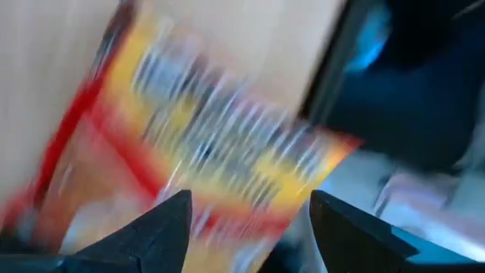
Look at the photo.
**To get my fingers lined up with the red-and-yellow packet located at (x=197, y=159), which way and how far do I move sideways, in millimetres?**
Looks like 26mm left.

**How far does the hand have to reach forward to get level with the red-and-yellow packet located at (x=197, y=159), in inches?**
Estimated 2.0in.

